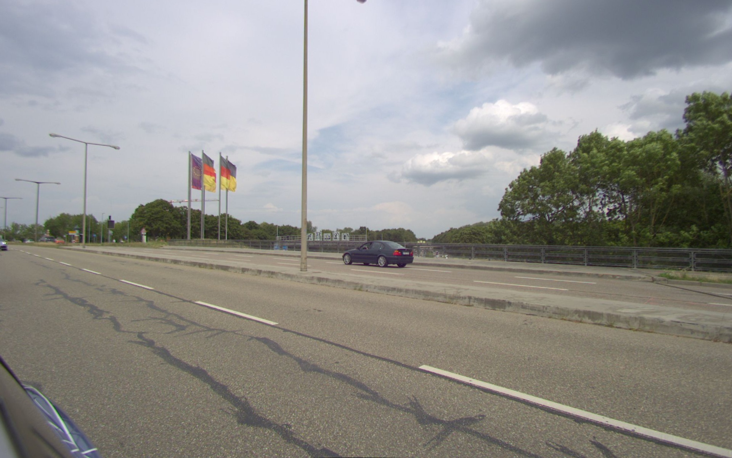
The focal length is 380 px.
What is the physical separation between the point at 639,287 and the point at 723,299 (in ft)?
9.25

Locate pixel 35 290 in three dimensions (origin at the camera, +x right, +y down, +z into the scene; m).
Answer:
(-9.16, 1.72, 10.72)

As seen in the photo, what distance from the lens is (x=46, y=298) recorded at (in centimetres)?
939

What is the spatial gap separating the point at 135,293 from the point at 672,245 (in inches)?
1075

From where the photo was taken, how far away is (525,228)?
27.2 m

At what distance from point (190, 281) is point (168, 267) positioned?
6588 mm

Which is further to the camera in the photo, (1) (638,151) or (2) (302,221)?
(1) (638,151)

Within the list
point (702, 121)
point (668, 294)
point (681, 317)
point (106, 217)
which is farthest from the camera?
point (106, 217)

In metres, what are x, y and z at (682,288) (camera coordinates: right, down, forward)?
(10.81, 1.98, 12.75)

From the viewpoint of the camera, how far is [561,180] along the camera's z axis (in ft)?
69.4

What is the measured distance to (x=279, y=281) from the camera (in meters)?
12.0

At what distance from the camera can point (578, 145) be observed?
23.7 meters

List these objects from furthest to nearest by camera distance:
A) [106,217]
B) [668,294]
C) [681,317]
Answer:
[106,217] → [668,294] → [681,317]

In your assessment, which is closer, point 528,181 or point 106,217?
point 528,181

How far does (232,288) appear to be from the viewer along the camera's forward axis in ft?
35.2

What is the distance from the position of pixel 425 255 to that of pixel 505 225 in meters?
10.0

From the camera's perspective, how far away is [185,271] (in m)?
15.8

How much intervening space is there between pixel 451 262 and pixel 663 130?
1281 centimetres

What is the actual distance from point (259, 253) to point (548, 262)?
2646 centimetres

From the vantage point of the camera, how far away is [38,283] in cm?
1239

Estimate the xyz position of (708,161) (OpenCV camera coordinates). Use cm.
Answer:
(1917, -356, 2095)

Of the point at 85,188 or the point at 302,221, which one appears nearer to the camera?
the point at 302,221

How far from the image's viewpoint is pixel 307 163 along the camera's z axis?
12.7 m
